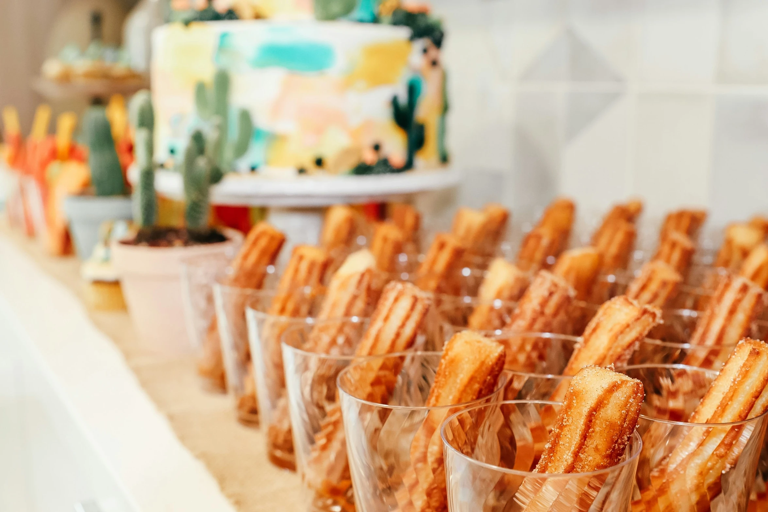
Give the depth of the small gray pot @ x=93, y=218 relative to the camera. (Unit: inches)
43.0 in
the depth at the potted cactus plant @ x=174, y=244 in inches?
34.5 in
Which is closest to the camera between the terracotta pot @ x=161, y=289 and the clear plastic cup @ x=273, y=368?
The clear plastic cup
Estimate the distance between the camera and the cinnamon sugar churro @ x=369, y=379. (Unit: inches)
22.6 in
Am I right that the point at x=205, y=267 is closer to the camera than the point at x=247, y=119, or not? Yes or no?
Yes
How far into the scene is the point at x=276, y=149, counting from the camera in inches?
36.0 in
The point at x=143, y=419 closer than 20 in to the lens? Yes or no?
No
